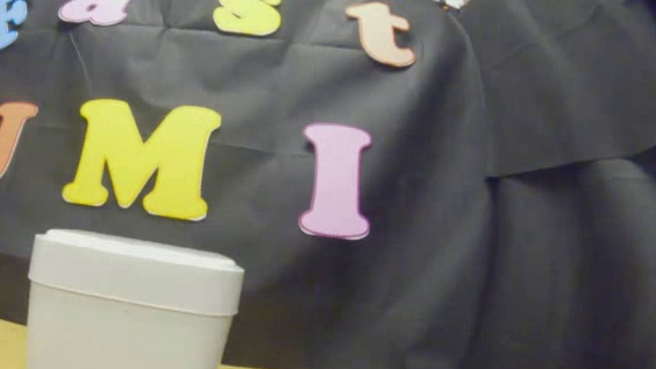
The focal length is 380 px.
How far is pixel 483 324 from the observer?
0.826 m

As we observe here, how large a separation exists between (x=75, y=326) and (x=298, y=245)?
1.943 ft

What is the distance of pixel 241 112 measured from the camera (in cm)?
87.0

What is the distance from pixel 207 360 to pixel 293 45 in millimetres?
916

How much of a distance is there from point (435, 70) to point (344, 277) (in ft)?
2.309

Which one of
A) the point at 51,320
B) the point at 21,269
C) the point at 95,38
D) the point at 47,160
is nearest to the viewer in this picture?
the point at 51,320

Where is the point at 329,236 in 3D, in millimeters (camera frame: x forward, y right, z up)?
(832, 5, -130)

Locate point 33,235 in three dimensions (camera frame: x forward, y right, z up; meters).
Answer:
(0.636, -0.655, -0.113)

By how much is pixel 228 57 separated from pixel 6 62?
0.642 m

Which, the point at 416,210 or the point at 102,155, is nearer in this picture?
the point at 102,155

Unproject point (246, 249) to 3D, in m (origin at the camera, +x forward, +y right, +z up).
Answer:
(0.783, -0.177, -0.161)

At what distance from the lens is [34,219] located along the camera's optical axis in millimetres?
648

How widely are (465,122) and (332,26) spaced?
47.0cm

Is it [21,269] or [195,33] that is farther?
[195,33]

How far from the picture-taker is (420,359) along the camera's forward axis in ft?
2.682

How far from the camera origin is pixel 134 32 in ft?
2.832

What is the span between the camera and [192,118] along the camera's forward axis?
828 millimetres

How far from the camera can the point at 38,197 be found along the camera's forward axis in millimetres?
666

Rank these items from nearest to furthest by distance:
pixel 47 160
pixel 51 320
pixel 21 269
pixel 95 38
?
pixel 51 320
pixel 21 269
pixel 47 160
pixel 95 38

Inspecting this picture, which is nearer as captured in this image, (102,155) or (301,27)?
(102,155)

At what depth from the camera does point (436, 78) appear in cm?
100.7

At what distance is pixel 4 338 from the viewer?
468 mm

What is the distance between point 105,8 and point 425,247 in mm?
1150
